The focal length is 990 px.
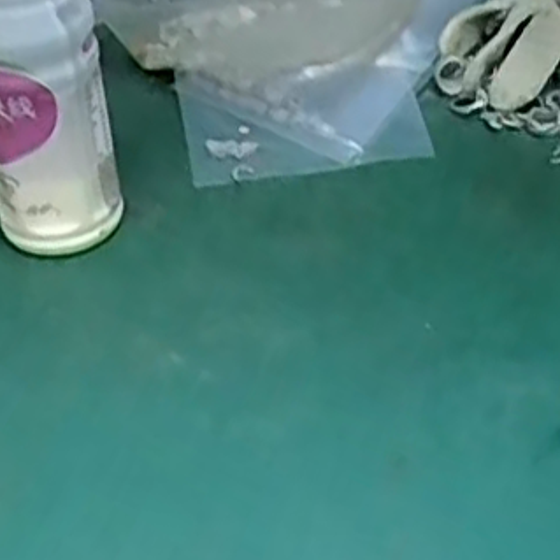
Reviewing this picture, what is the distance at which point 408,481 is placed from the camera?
428 millimetres

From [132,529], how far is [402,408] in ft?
0.438

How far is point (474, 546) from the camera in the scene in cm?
39.9

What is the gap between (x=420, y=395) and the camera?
46.7cm

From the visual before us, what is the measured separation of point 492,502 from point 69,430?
0.189m

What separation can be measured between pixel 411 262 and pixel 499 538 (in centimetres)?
18.0

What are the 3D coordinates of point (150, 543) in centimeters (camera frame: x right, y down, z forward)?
(-5.2, 10.5, 40.5)

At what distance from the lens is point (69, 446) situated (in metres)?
0.447

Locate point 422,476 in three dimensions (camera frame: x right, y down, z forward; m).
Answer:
(0.062, 0.085, 0.430)

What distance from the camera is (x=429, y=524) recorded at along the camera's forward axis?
1.349ft

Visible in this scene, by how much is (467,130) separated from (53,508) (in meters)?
0.357

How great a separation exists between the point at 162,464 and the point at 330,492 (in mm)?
74

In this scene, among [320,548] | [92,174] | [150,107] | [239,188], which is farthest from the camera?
[150,107]

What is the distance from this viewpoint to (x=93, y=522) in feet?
1.360

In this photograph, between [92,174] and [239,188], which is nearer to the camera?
[92,174]

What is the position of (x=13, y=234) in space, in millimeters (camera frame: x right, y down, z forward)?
(-143, -25, 537)

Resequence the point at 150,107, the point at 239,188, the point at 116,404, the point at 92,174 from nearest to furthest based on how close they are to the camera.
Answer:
the point at 116,404, the point at 92,174, the point at 239,188, the point at 150,107

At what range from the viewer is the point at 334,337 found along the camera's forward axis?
490 millimetres

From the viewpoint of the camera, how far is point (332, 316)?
0.501m

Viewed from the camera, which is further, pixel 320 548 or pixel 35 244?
pixel 35 244

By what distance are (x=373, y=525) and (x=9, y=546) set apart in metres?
0.146

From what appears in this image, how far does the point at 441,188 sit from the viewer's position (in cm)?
58.5

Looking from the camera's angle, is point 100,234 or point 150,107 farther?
point 150,107
